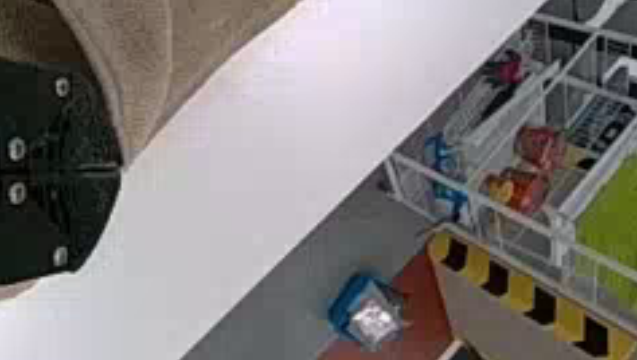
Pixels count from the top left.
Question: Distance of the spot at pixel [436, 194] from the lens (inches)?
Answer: The depth of the spot at pixel [436, 194] is 65.1 in.

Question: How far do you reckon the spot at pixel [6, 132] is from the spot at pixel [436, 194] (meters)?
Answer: The distance of the spot at pixel [6, 132] from the spot at pixel [436, 194] is about 1.567 m.

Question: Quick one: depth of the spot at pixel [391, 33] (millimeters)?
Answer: The spot at pixel [391, 33] appears at a camera distance of 477 mm.

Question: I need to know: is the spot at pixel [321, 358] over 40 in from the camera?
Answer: Yes

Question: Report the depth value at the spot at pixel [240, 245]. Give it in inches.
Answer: The camera sees the spot at pixel [240, 245] at a depth of 18.1 in.

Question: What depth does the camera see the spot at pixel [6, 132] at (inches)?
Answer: The camera is separated from the spot at pixel [6, 132] by 5.6 in.

